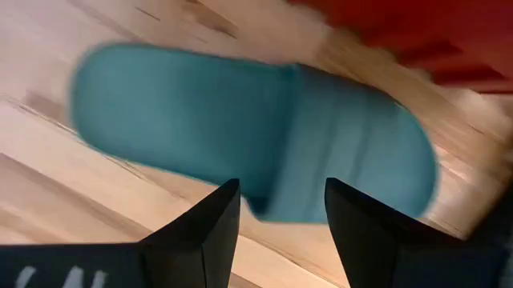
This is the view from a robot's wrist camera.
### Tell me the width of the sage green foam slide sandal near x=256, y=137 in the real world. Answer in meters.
0.105 m.

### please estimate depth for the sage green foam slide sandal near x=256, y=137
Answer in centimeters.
19.9 cm.

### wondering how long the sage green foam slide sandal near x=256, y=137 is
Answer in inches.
11.3 in.

